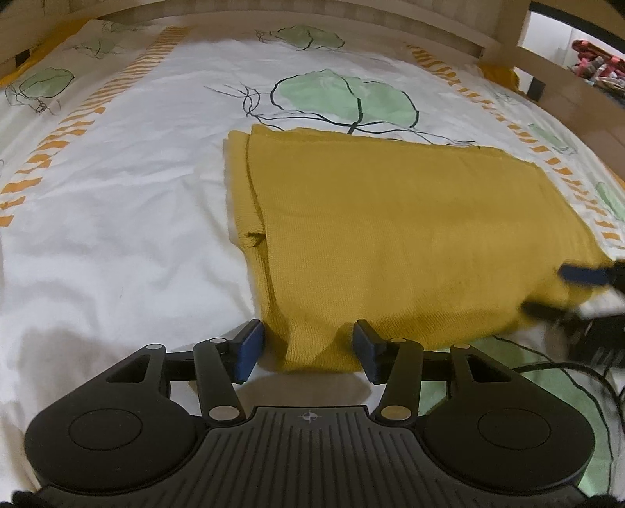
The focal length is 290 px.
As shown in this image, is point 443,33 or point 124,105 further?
point 443,33

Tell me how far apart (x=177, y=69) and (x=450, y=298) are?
58.1 centimetres

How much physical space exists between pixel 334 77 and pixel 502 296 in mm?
454

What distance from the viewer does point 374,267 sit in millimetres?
170

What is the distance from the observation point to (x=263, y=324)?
0.440 feet

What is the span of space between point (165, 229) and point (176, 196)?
3.5 cm

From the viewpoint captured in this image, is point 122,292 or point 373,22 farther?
point 373,22

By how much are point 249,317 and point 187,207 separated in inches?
3.76

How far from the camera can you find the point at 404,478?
0.040m

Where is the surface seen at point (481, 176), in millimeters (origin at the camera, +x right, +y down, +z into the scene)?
(186, -91, 264)

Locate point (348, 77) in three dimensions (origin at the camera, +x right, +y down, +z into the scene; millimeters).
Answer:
(73, -343, 460)

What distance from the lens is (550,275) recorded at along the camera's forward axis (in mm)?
184

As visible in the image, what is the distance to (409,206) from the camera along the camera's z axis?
0.211 meters

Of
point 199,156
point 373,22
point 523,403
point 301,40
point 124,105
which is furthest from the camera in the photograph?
point 373,22

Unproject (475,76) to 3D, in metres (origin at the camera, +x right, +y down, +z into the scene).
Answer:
(0.536, -0.591, 0.676)

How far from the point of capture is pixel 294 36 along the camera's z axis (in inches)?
26.02

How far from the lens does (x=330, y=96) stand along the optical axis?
1.233ft

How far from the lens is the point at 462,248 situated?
18.8cm

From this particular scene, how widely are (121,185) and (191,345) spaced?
0.516 ft

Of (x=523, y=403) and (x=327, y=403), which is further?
(x=327, y=403)

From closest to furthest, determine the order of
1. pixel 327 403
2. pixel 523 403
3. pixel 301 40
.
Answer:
pixel 523 403, pixel 327 403, pixel 301 40

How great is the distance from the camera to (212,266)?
0.159 meters

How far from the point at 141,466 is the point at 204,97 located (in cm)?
42.2
